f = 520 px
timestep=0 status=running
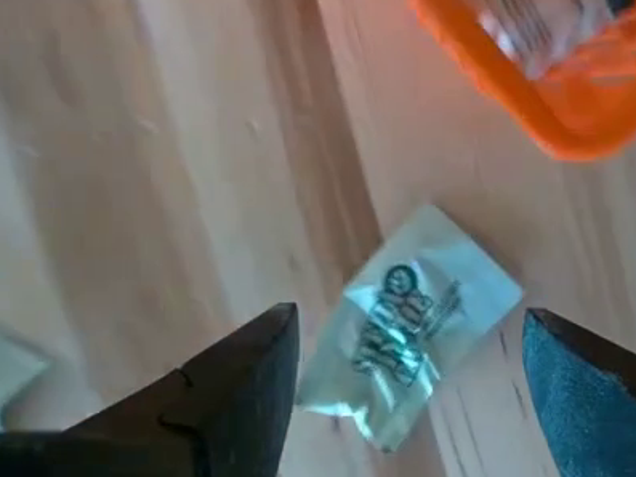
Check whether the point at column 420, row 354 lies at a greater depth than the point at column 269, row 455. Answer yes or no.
Yes
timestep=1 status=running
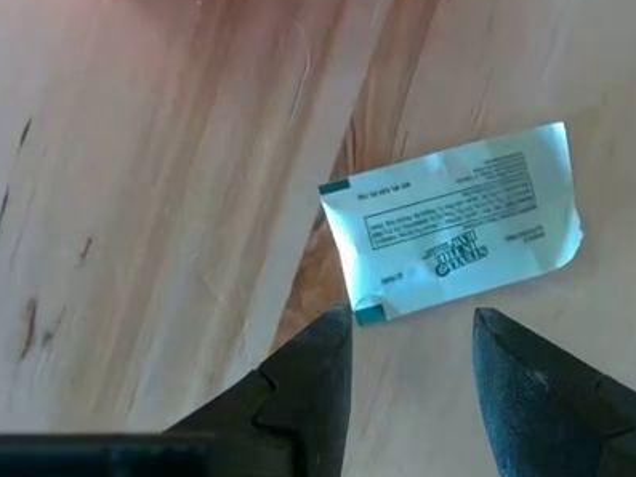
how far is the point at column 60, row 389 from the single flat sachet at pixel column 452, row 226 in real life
3.7 in
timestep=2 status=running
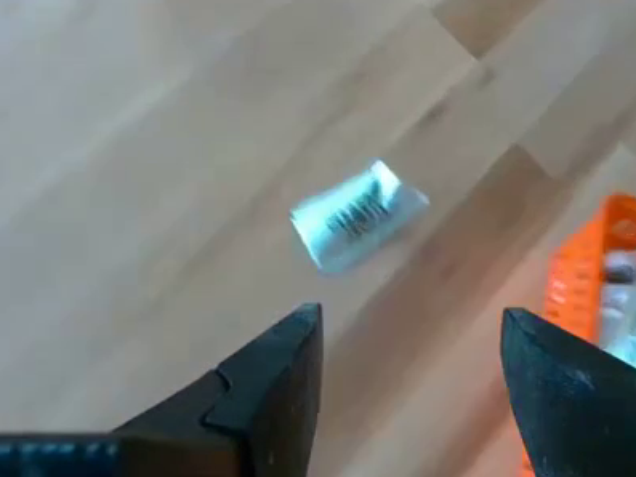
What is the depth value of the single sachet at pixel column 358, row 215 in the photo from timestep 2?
9.6 in
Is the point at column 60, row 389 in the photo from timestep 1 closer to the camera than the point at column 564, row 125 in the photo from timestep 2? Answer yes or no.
Yes
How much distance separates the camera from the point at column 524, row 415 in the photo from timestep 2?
3.6 in
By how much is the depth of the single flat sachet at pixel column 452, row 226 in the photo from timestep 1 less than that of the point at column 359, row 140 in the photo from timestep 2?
5.5 in
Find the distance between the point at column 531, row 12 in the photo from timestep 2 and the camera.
11.4 in
